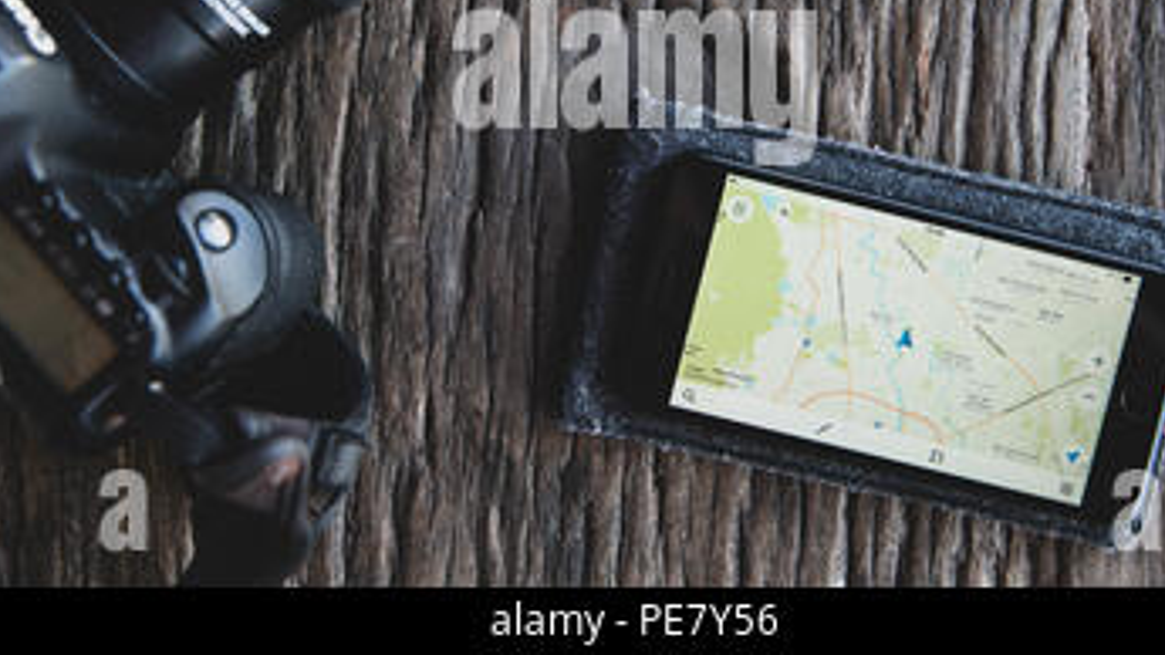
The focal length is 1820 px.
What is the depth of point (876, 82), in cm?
49.9
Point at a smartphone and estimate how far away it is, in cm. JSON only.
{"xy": [910, 346], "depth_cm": 48.6}
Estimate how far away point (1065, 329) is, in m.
0.48
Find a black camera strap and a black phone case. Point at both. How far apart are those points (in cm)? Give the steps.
Black camera strap: at (268, 454), depth ≈ 41.8 cm
Black phone case: at (859, 177), depth ≈ 49.0 cm
Offset in the image plane ≈ 15.7 cm
Depth offset = 49.0 - 41.8 = 7.2 cm
Straight-line distance = √(offset in the image plane² + depth offset²) = √(15.7² + 7.2²) = 17.3 cm
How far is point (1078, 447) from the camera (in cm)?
48.6
